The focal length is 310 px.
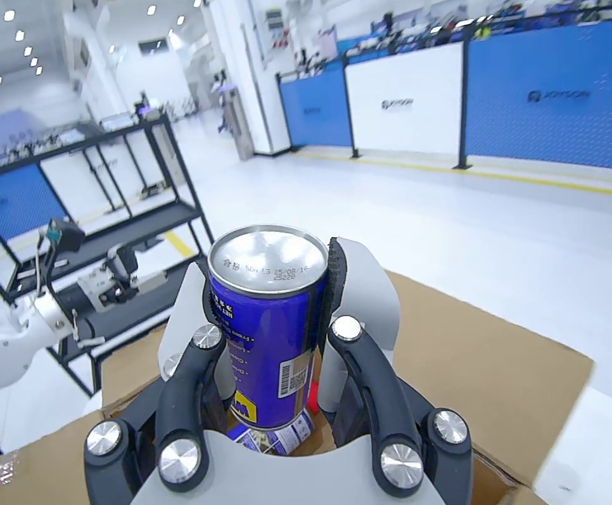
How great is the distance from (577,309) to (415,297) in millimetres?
1418

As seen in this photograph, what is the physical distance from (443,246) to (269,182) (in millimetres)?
2400

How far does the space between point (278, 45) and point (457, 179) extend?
314.3 centimetres

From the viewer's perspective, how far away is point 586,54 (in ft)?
6.16

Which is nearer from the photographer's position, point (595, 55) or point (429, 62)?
point (595, 55)

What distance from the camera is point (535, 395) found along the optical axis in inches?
8.69

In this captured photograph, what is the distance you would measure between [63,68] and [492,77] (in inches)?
253.64

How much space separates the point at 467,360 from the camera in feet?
0.85

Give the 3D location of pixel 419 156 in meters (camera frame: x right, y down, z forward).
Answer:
(1.198, -1.036, 3.398)

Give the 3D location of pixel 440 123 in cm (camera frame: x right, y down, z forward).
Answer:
(125.1, -122.3, 292.9)

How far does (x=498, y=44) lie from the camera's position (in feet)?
7.43

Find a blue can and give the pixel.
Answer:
(268,336)

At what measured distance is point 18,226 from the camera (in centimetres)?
263.8

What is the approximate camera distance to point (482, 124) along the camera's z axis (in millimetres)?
2622

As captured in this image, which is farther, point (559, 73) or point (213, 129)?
point (213, 129)

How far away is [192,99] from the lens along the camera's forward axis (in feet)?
17.39

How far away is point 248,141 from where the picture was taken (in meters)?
4.88

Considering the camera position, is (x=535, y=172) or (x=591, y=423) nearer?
(x=591, y=423)
